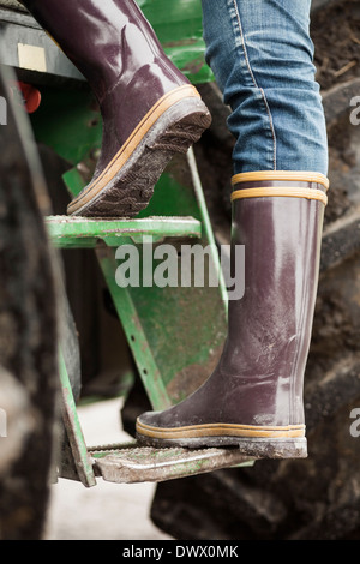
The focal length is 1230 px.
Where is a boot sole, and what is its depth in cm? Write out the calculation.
Pixel: (234, 438)
Opposite edges: (137, 435), (306, 443)
Apparent span = √((306 - 137)² + (443 - 435)²) = 169 px
Actual span ≈ 26.9 cm
Distance = focal length × actual span / apparent span = 1230 × 26.9 / 169 = 195.8 cm
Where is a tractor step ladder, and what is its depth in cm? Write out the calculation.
Pixel: (130, 451)
Opposite edges: (111, 221), (139, 480)
Apparent span = √((139 - 111)² + (480 - 221)²) = 261 px
Actual span ≈ 40.9 cm
Distance = focal length × actual span / apparent span = 1230 × 40.9 / 261 = 192.7 cm
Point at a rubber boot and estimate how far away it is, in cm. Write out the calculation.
Pixel: (259, 328)
Opposite edges: (228, 445), (300, 174)
Apparent span = √((300 - 228)² + (445 - 174)²) = 280 px
Actual span ≈ 45.1 cm
Distance = focal length × actual span / apparent span = 1230 × 45.1 / 280 = 198.1 cm
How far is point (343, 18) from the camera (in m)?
2.278
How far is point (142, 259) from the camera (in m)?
2.295
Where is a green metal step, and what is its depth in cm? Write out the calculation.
Pixel: (160, 462)
Opposite edges: (94, 465), (251, 460)
Apparent span = √((251 - 94)² + (465 - 460)²) = 157 px
Actual span ≈ 24.7 cm
Distance = focal length × actual span / apparent span = 1230 × 24.7 / 157 = 193.5 cm
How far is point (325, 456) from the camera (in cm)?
233.8
